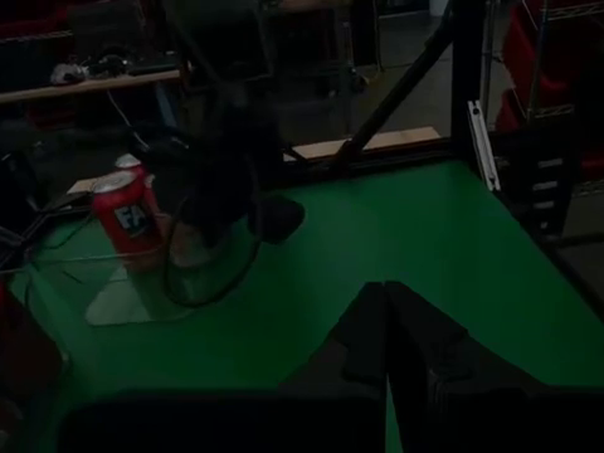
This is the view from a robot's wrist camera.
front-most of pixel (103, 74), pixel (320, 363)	Pixel (320, 363)
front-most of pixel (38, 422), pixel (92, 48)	Pixel (38, 422)
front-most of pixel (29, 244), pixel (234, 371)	Pixel (234, 371)
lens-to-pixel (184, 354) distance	0.438 metres
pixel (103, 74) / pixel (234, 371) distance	2.368 metres
